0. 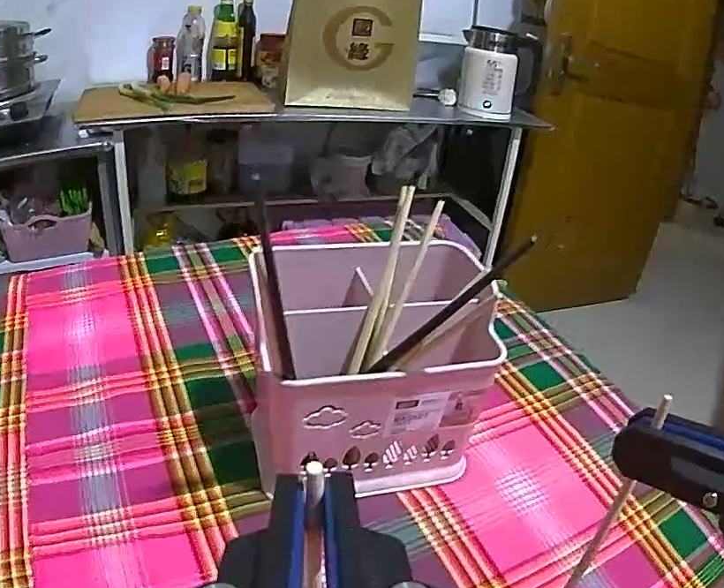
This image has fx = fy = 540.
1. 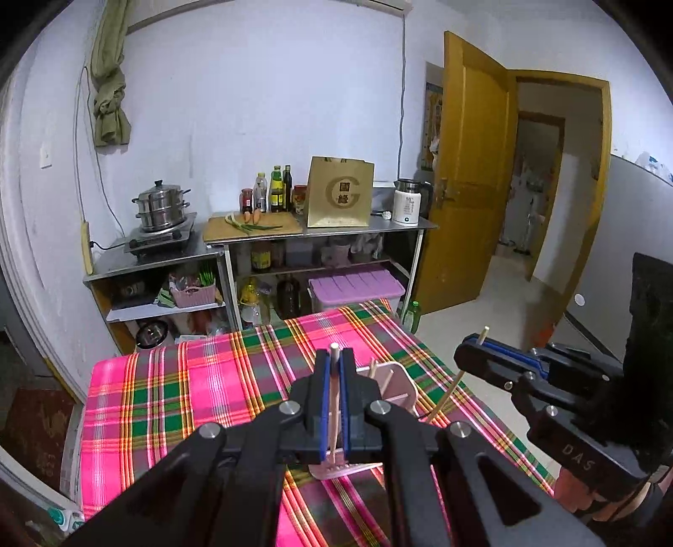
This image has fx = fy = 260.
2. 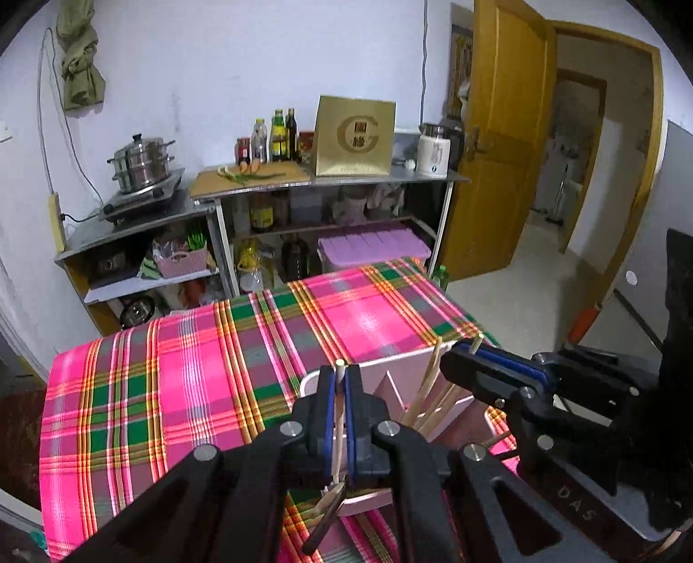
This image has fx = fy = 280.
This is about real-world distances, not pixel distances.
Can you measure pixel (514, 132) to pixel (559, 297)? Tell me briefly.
Around 127.9 cm.

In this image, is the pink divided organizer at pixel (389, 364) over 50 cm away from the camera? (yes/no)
no

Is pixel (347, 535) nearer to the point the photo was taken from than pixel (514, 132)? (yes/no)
yes

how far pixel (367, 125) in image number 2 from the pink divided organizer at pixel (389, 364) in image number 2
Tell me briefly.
About 93.1 cm.

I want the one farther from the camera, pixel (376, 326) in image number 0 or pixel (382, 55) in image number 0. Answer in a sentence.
Pixel (382, 55) in image number 0 sits farther back.

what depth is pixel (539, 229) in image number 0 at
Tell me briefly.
Close to 168.6 cm.

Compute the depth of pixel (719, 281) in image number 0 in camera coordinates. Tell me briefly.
Approximately 253.5 cm.

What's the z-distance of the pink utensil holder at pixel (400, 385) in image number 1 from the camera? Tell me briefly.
About 33.7 cm from the camera.

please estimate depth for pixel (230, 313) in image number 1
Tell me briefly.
118.8 cm or so.

